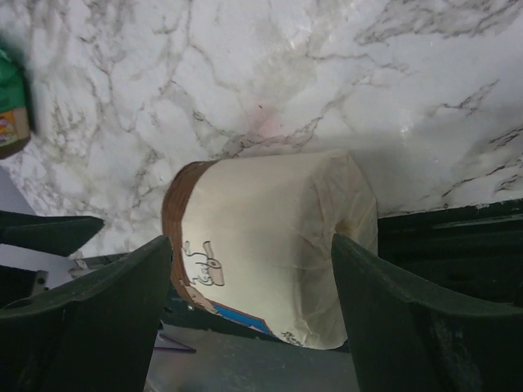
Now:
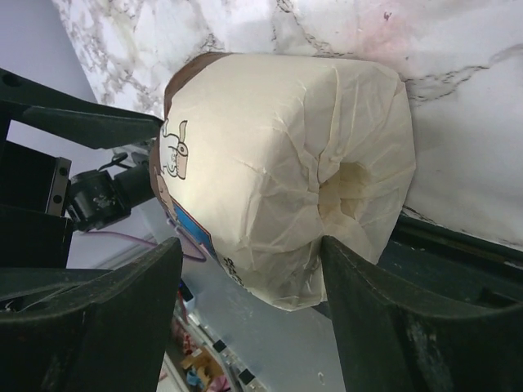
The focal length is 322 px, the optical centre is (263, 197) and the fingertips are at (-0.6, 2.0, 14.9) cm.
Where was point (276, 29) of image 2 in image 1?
[198, 133]
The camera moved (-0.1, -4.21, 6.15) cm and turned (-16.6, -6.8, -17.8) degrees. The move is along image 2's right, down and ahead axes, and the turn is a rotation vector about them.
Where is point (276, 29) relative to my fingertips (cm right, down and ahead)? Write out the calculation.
Same point in image 1: (198, 133)
Lens distortion: small
Corrected for the turn = (198, 133) rotated by (16.6, 6.8, 17.8) degrees = (272, 17)
Disparity in y = 17 - 29 = -12 px
Pixels from centre = 17 - 197 = -180 px
Depth = (focal length × move down - pixels from centre × move ahead) / disparity = (322 × (-4.21) - (-180) × 6.15) / (-12) = (-1355.62 - (-1107)) / (-12) = -248.62 / (-12) = 20.7 cm
Right of the camera ≈ 0.8 cm
Down from the camera ≈ -10.9 cm
Offset = (right, down, depth) - fingertips = (0.8, -10.9, 20.7) - (-0.6, 2.0, 14.9) = (1.4, -12.9, 5.8) cm
Between the fingers? no
